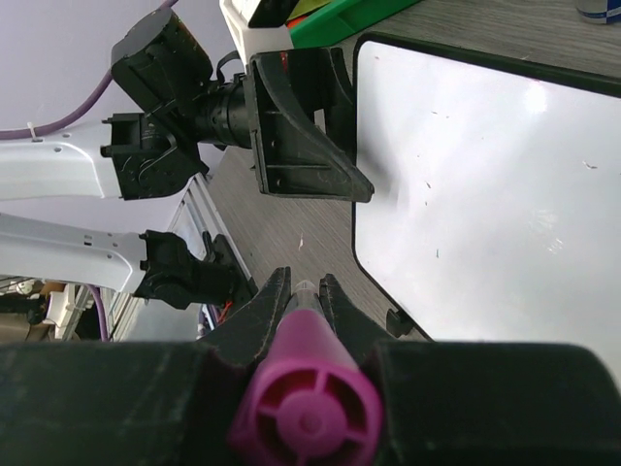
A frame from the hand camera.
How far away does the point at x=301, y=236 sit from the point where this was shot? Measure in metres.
~0.487 metres
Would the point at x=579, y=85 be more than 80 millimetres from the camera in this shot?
Yes
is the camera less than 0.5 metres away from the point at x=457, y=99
Yes
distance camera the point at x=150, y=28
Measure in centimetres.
~28.3 centimetres
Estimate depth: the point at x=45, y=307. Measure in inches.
~51.7 inches
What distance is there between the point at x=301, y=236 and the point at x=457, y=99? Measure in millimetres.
~316 millimetres
